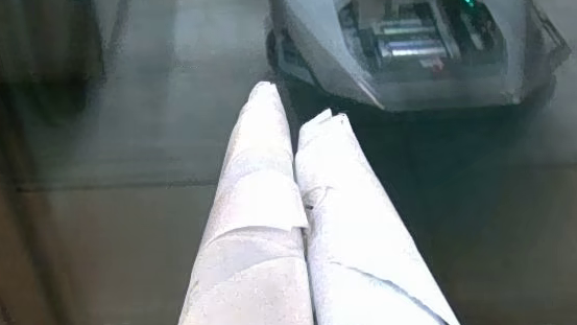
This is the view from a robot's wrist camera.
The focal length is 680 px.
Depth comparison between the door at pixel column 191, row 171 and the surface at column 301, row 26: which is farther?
The door at pixel column 191, row 171

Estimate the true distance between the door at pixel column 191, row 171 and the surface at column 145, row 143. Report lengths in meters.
Roughly 0.065 meters

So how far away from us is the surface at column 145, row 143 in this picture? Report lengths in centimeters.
Roughly 74.9 centimeters

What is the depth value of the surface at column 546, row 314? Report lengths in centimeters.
Roughly 100.5 centimeters

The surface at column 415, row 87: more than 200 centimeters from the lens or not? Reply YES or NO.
NO

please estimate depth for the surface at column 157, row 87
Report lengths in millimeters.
Roughly 703 millimeters

